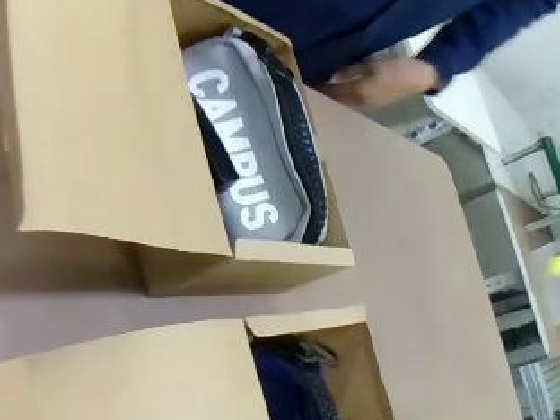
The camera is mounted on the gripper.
How far back from the lens is the spot at (x=284, y=171)?
A) 55 cm
B) 30 cm
A
Can you tell how much farther the camera is from the spot at (x=435, y=234) than from the spot at (x=17, y=363)?
A) 73 cm
B) 34 cm
C) 156 cm
D) 334 cm
A
Camera-wise, the spot at (x=20, y=221) or the spot at (x=306, y=171), which is closer?
A) the spot at (x=20, y=221)
B) the spot at (x=306, y=171)
A
Tell me how far into the scene the spot at (x=304, y=18) sits, measured from the camera.
A) 312 cm
B) 201 cm
C) 84 cm
D) 130 cm
C
Depth reading at the spot at (x=185, y=352)?
A) 77 cm
B) 37 cm
B
Between the spot at (x=304, y=18) and the spot at (x=284, y=171), how far is it?
A) 21 cm
B) 37 cm
B
